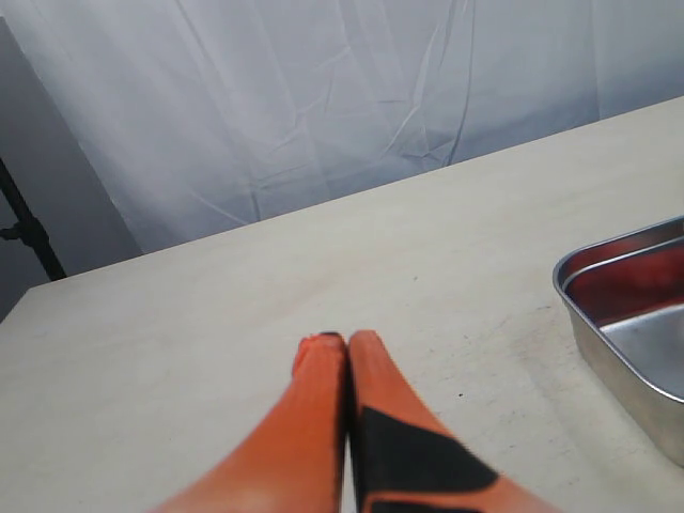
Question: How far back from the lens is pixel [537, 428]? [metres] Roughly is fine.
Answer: About 0.32 m.

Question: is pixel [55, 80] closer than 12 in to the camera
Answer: No.

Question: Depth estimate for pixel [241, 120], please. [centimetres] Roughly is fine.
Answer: Depth: 71 cm.

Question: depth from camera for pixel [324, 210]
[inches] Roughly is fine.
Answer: Approximately 27 in.

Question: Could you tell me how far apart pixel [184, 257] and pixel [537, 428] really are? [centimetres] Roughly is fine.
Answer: 48 cm

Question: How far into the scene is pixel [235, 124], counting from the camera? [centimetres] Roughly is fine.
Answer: That's 71 cm.

